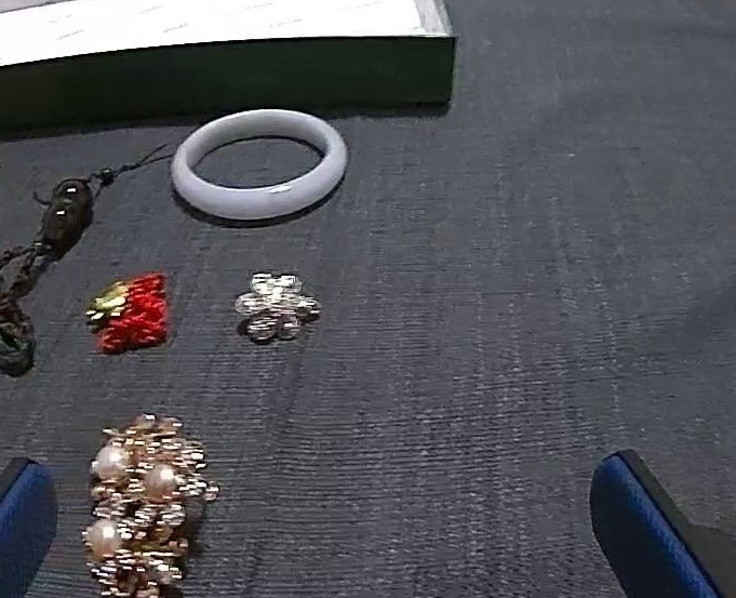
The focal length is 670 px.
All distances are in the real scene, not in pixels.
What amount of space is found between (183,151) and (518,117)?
0.148m

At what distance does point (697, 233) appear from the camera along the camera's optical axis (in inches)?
9.01

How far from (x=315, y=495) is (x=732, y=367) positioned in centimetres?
13.2

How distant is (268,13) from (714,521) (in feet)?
1.183

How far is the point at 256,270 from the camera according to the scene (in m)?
0.214

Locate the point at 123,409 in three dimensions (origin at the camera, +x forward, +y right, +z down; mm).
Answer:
(174, -68, 31)

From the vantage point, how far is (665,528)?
0.280 ft

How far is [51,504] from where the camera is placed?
0.339ft

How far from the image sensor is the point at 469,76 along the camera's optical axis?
32.0 centimetres

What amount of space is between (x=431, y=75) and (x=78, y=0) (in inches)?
12.05

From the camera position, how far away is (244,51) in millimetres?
266

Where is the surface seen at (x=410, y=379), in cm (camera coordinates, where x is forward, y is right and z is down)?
(18.3, 1.2, 2.2)

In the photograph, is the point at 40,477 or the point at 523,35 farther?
the point at 523,35

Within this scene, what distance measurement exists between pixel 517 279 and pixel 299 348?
74 millimetres

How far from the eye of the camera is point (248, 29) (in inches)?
14.10

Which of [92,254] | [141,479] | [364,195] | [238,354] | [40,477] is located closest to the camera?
[40,477]

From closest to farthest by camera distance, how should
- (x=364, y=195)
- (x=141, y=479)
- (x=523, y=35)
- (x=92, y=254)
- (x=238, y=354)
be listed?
(x=141, y=479) < (x=238, y=354) < (x=92, y=254) < (x=364, y=195) < (x=523, y=35)

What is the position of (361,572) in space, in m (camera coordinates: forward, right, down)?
(0.142, -0.001, 0.062)

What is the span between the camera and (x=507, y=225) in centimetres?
23.2

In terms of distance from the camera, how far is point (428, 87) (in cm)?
28.3

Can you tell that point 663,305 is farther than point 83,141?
No
